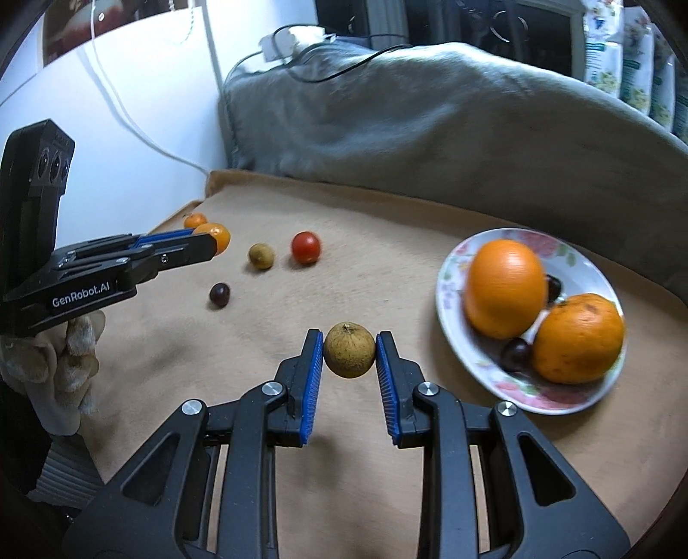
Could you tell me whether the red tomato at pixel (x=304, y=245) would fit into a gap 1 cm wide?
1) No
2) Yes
1) No

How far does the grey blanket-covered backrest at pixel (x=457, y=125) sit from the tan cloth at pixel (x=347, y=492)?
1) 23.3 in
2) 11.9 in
2) 11.9 in

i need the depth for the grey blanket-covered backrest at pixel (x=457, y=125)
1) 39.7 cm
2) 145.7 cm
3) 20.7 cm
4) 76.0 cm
3) 20.7 cm

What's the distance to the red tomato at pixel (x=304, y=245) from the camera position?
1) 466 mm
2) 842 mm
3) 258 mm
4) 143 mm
3) 258 mm

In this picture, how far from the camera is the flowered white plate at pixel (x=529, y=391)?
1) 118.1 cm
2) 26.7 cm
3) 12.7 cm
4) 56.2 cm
3) 12.7 cm

